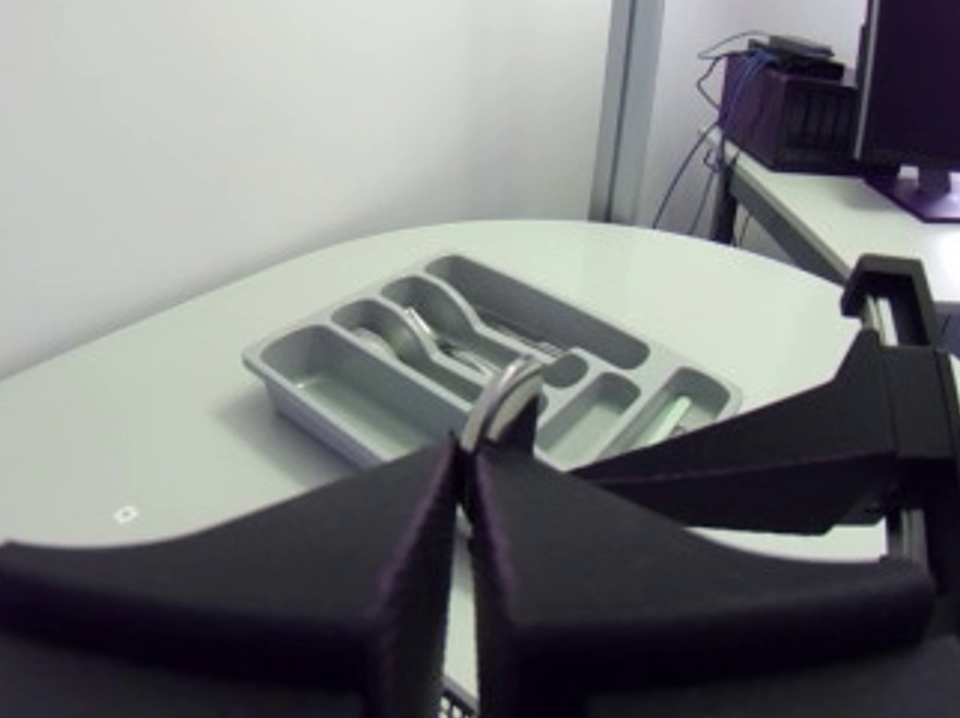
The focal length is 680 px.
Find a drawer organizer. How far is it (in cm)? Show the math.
Pixel: (377, 370)
Edges: (245, 356), (684, 363)
Apparent span = sqrt((684 - 245)^2 + (363 - 356)^2) = 439 px
Real span ≈ 39.3 cm
Distance from the camera = focal length * real span / apparent span = 680 * 39.3 / 439 = 60.9 cm
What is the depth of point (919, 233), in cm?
102.8
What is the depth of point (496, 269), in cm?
71.4
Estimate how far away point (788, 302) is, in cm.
78.7
